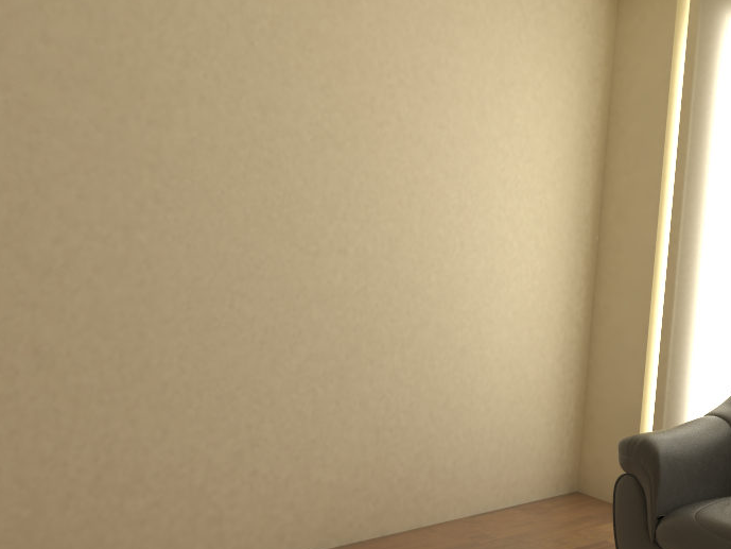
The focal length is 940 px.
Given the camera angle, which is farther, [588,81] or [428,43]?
[588,81]

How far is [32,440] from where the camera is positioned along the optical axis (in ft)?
10.1

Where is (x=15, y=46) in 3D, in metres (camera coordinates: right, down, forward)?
(-1.07, -0.70, 2.91)

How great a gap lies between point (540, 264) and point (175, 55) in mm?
2119

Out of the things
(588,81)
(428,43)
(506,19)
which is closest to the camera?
(428,43)

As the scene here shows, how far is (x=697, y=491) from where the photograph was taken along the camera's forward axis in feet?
11.5

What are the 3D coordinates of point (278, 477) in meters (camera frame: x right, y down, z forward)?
(-0.34, 0.79, 3.70)

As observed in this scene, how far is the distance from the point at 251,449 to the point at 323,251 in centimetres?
81

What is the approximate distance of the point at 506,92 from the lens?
169 inches

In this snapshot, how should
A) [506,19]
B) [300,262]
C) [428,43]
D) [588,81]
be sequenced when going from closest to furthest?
1. [300,262]
2. [428,43]
3. [506,19]
4. [588,81]

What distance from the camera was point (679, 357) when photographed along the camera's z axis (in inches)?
174

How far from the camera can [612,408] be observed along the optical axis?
15.6 feet

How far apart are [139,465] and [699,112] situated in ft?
9.64

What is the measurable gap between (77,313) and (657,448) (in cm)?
208

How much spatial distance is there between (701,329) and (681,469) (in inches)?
43.3

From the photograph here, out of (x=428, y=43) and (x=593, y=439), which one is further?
(x=593, y=439)

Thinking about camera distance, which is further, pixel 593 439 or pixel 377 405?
pixel 593 439

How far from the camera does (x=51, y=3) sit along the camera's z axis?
2961mm

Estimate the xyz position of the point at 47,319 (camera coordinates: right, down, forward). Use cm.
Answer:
(-102, 14, 306)

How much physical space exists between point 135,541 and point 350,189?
1.54 meters

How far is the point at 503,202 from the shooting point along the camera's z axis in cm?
435

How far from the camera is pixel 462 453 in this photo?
434 centimetres

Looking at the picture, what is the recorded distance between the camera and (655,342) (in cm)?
463
